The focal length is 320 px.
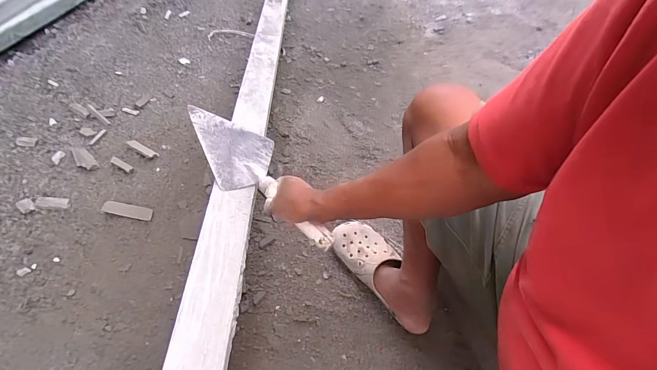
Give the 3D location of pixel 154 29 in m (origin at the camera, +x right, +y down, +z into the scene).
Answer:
(-0.646, -0.580, 1.195)

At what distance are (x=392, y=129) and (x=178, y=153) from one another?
64.8 cm

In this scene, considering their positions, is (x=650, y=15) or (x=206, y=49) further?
(x=206, y=49)

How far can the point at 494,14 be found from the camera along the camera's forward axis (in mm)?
1459

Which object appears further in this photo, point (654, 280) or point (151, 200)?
point (151, 200)

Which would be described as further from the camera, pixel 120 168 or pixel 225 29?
pixel 225 29

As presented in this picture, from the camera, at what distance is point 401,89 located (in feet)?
3.703

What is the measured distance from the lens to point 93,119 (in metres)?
0.909

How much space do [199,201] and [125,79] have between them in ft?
1.762

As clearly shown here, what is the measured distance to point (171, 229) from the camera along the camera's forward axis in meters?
0.757

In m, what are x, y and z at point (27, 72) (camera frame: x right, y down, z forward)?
(-0.853, -0.319, 0.912)

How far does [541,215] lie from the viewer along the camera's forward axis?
0.259 meters

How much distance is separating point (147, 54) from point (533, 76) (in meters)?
1.233

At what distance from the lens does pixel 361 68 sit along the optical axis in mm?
1219

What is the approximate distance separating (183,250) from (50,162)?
0.428 meters

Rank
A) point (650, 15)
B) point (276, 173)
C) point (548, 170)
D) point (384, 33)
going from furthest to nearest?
point (384, 33), point (276, 173), point (548, 170), point (650, 15)

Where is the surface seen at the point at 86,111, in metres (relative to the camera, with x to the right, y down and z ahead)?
(-0.689, -0.208, 0.913)

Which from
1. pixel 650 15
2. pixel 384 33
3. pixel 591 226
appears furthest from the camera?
pixel 384 33

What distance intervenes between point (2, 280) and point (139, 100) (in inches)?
22.68

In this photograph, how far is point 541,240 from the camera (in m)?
0.264

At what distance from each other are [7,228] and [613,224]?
3.390 ft

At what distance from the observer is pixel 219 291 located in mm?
487

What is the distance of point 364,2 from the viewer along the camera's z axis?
152.0cm
